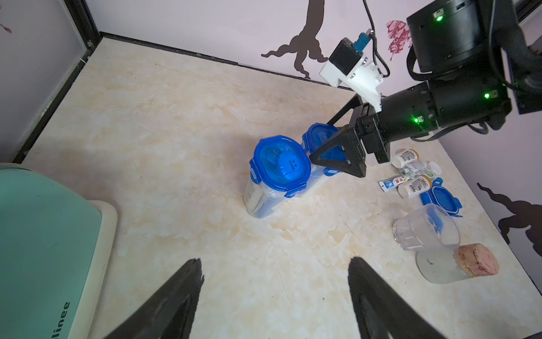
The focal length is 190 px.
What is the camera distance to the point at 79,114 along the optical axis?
36.0cm

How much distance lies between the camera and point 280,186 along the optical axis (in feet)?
0.806

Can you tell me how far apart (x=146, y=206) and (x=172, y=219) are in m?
0.049

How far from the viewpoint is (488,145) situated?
2.148ft

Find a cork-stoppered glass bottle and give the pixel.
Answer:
(458, 264)

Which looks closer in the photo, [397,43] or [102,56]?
[102,56]

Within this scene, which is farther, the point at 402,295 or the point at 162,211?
the point at 402,295

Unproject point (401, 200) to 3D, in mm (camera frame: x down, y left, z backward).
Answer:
(94, -336, -498)

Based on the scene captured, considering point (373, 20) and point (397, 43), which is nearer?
point (373, 20)

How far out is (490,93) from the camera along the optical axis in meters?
0.183

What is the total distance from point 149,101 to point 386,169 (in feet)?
2.052

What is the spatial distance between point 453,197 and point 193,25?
34.08 inches

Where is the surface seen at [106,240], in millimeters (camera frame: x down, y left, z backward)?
(100, 229, -259)

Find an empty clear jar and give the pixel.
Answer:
(425, 231)

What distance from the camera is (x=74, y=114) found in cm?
35.8

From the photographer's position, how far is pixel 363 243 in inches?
15.86

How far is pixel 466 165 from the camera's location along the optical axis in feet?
2.325

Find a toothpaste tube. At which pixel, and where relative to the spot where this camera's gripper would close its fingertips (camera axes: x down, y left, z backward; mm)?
(391, 183), offset (3, -316, -411)

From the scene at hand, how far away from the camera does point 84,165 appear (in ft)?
1.051

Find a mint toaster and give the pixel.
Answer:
(44, 234)

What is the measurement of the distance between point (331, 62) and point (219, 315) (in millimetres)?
360
